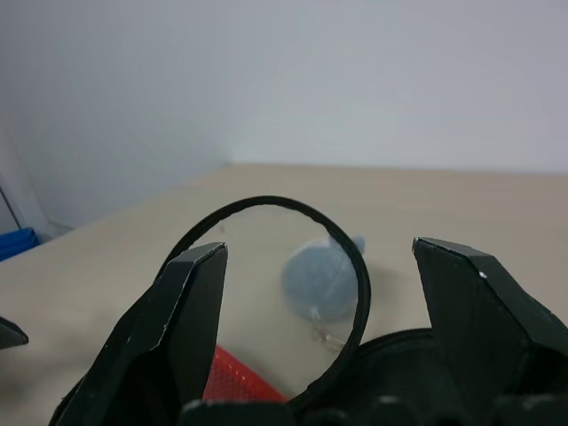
d(the spot at pixel <212, 286>, the grey-blue plush toy seen at <324, 279>): 205 mm
d(the spot at pixel <429, 295>, the spot at pixel <194, 287>): 61 mm
d(the spot at pixel <192, 296>, the spot at pixel <428, 275>): 62 mm
d(the spot at pixel <542, 319>, the spot at pixel <204, 373>): 66 mm
the grey-blue plush toy seen at <324, 279> range from camera: 279 mm
depth reading for the spot at pixel <204, 373>: 76 mm
the spot at pixel <212, 286> z distance from camera: 85 mm
the spot at pixel <429, 295> z distance from camera: 93 mm
